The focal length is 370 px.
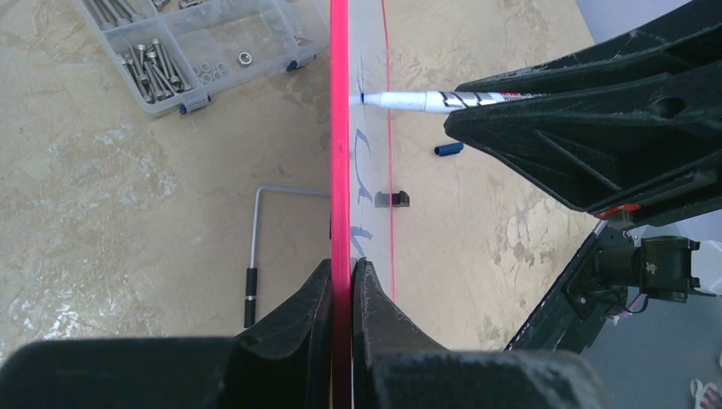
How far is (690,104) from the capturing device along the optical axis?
11.9 cm

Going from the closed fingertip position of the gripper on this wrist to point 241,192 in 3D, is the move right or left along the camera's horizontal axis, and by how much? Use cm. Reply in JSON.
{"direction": "left", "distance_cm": 11.6}

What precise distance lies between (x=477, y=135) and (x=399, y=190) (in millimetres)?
279

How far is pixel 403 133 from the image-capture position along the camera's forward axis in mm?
454

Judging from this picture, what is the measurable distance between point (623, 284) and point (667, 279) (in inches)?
2.97

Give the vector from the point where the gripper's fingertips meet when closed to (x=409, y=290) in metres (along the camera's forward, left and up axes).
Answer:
(0.291, -0.059, -0.075)

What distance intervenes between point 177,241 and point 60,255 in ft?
0.278

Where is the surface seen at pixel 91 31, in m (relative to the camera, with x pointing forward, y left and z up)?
(0.314, 0.239, 0.152)

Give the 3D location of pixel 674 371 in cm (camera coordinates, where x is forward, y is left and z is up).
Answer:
(67.9, -57.8, -30.8)

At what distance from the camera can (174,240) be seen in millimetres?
330

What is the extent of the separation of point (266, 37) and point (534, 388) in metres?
0.419

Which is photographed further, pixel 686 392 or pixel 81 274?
pixel 686 392

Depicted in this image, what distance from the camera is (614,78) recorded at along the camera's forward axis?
143mm

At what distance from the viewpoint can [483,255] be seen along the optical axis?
0.499m

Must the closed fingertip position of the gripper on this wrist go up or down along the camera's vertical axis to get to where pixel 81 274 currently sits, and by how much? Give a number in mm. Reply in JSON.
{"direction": "down", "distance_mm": 31}

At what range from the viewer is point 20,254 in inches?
11.08

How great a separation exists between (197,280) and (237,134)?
0.477 ft

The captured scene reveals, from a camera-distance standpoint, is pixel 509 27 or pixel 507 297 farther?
pixel 509 27

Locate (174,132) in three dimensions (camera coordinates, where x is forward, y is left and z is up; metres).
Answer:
(0.337, 0.179, 0.070)

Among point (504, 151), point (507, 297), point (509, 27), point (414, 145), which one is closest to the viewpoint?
point (504, 151)

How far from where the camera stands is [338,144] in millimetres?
120

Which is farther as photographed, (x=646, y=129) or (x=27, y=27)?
(x=27, y=27)

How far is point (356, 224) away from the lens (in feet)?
0.441

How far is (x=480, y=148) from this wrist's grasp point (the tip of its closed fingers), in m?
0.086

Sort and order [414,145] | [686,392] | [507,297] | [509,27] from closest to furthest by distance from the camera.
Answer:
[414,145] → [507,297] → [509,27] → [686,392]

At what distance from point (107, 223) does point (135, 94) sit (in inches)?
4.48

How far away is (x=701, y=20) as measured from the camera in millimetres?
128
